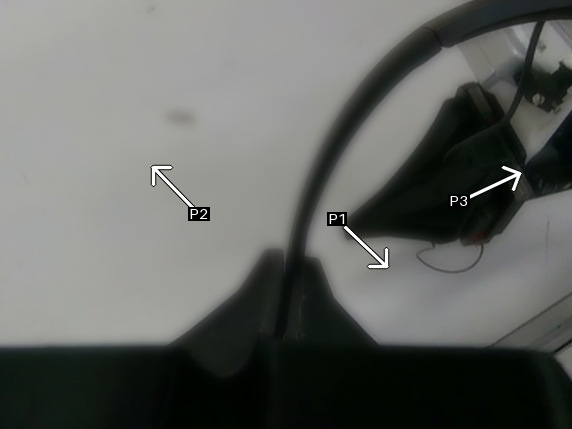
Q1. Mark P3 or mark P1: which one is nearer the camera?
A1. Pretty sure it's mark P3.

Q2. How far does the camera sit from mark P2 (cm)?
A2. The depth is 54.9 centimetres.

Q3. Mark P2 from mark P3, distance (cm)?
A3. Somewhere around 39.0 centimetres.

